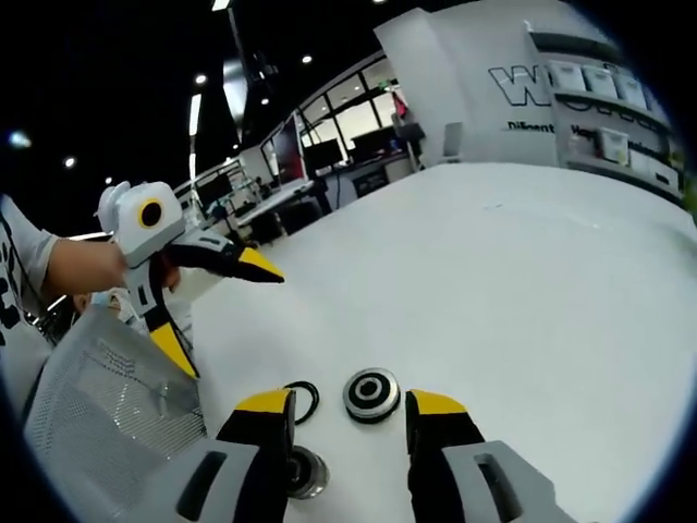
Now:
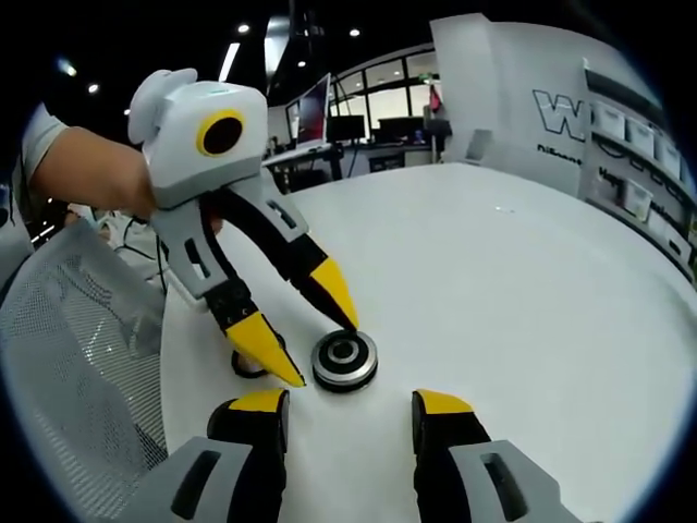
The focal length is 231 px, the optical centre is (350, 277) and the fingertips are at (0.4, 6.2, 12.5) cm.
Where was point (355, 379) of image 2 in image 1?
[382, 410]
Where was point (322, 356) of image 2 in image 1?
[352, 395]
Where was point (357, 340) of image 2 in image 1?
[379, 377]
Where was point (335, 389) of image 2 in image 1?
[366, 421]
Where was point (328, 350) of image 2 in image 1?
[356, 389]
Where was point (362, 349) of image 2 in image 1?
[384, 383]
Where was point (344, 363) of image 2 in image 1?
[371, 399]
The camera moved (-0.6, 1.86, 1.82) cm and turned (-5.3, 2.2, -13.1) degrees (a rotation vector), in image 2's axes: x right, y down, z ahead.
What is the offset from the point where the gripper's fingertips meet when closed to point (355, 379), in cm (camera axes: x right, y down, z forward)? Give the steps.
Match in image 1: (382, 410)
Lens distortion: significant, but it mostly cancels in the depth
Corrected for the turn = (382, 410) rotated by (5.3, -2.2, 13.1) degrees = (345, 385)
Shift in x = 345 - 355 = -10 px
Pixels from centre = 345 - 350 = -5 px
Depth = (focal length * move right - pixels from centre * move ahead) / shift = (231 * (-0.6) - (-5) * 1.82) / (-10) = (-138.6 - (-9.1)) / (-10) = -129.5 / (-10) = 12.9 cm
Right of the camera ~ 0.2 cm
Down from the camera ~ 6.2 cm
From the fingertips = (right, down, depth) - fingertips = (0.2, 6.2, 12.9) - (0.4, 6.2, 12.5) = (-0.2, 0.0, 0.4) cm
Would closing now pinch that exact spot? yes
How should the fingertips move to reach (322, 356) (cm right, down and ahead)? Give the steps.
Match in image 1: (352, 395)
Lens distortion: too large to triangulate
Estimated depth ~ 14.0 cm
Right of the camera ~ -1.8 cm
Down from the camera ~ 5.1 cm
From the fingertips = (right, down, depth) - fingertips = (-1.8, 5.1, 14.0) - (0.4, 6.2, 12.5) = (-2.2, -1.1, 1.5) cm
Would closing now pinch that exact spot? maybe
